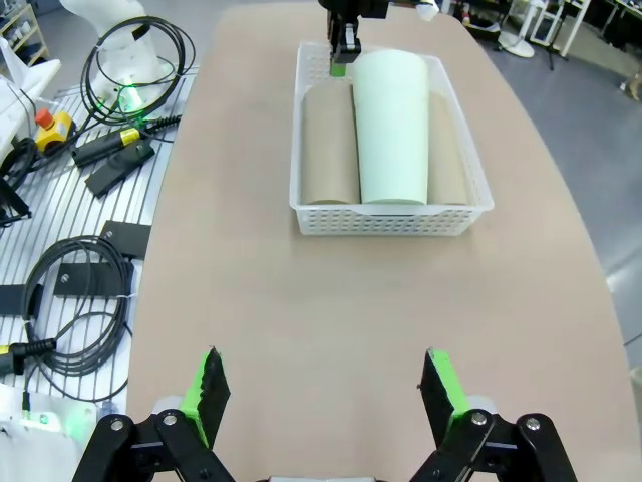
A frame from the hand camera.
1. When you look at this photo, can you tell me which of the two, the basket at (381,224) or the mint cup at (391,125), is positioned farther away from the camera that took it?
The basket.
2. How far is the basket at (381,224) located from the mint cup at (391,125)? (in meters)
0.106 m.
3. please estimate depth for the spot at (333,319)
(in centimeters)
36.1 cm.
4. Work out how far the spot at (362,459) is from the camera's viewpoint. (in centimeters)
29.5 cm.
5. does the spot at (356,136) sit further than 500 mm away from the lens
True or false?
False.
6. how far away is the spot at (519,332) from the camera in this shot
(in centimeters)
36.0 cm.
